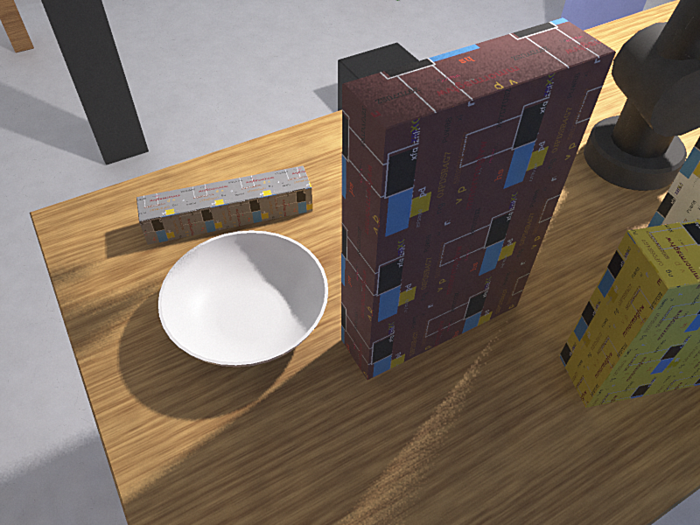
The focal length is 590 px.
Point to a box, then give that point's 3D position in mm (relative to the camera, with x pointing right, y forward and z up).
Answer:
(224,205), at (-140, 655, 64)

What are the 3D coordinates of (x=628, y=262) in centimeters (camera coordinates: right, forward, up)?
(21.2, 44.5, 0.0)

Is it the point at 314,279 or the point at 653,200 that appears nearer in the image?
the point at 314,279

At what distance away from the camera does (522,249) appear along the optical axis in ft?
1.74

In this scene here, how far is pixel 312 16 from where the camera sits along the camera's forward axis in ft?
8.74

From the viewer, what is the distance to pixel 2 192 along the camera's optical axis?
188.5cm

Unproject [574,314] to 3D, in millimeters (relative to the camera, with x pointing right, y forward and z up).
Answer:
(234, 611, -54)

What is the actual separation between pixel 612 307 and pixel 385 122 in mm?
263

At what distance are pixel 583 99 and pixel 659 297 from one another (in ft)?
0.49

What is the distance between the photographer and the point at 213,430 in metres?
0.52

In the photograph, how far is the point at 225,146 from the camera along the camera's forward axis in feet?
6.73

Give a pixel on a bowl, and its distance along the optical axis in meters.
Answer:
(243, 298), 0.614 meters

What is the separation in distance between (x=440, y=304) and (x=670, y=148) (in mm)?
426

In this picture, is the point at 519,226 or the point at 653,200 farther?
the point at 653,200

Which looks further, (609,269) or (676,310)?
(609,269)

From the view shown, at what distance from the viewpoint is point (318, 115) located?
2.17 m

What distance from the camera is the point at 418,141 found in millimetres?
357

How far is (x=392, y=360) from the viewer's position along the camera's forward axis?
0.55m

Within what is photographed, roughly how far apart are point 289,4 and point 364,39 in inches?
18.20
